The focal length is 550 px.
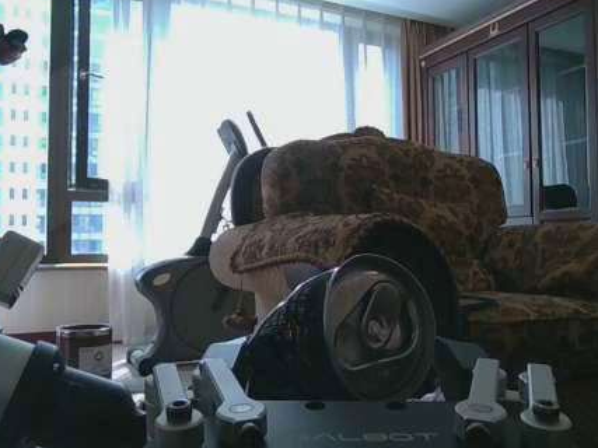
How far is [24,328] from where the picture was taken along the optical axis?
3.195 m

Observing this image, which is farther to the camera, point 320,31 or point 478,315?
point 320,31

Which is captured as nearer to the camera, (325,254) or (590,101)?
(325,254)

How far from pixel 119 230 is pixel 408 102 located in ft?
7.294

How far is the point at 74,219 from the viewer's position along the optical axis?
327.4 centimetres

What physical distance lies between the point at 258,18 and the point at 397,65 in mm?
1092

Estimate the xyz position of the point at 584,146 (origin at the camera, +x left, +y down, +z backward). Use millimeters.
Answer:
(-1484, -404, -2776)

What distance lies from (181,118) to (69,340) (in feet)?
5.607

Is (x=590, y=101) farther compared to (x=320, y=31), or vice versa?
(x=320, y=31)

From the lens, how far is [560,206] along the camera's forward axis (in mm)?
2909

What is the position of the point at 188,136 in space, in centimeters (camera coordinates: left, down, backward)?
(67.7, -54.0, -339.2)

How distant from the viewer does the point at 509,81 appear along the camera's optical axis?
10.611 ft

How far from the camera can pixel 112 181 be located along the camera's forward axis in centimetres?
314.3

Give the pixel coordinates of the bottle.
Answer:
[357,329]

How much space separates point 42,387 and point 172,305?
79.76 inches

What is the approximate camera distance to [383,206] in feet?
5.647

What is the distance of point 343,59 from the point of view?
386.1 centimetres

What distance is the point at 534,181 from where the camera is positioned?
3.035m
